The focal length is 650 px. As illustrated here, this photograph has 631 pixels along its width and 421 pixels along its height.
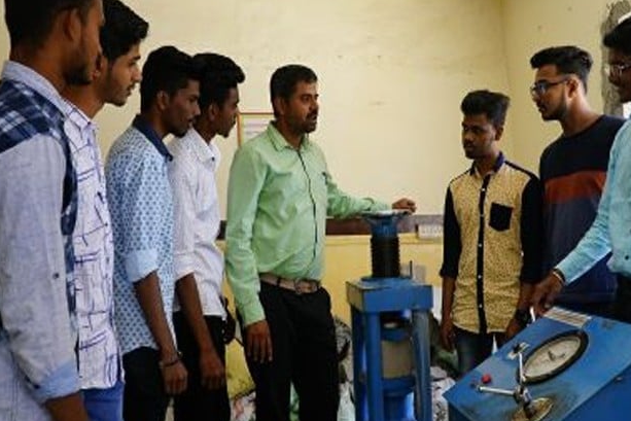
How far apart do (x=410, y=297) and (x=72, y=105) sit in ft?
3.53

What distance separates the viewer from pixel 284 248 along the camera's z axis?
2.14 metres

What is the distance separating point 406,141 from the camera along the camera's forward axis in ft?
12.9

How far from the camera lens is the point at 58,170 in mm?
913

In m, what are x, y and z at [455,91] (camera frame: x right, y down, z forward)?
(0.86, -0.73, 3.96)

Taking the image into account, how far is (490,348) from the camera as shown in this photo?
2.23 meters

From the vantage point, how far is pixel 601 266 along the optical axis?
2.08 meters

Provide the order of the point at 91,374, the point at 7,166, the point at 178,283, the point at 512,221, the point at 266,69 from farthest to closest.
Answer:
the point at 266,69
the point at 512,221
the point at 178,283
the point at 91,374
the point at 7,166

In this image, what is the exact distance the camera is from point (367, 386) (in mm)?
1872

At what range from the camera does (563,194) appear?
2113mm

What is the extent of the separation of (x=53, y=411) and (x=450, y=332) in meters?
1.67

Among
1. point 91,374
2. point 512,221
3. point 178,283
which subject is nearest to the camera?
point 91,374

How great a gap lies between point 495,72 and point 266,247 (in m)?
2.44

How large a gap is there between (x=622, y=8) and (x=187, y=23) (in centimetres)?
226

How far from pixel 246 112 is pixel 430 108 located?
112cm

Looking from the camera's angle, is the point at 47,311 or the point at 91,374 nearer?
the point at 47,311

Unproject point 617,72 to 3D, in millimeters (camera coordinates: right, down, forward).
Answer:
(807, -369, 1726)

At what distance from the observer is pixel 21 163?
879 mm

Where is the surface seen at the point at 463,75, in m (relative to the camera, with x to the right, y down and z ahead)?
(0.91, -0.83, 3.96)

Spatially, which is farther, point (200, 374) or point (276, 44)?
point (276, 44)

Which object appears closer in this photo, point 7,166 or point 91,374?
point 7,166

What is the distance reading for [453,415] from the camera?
59.8 inches

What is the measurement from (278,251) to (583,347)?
3.52 ft
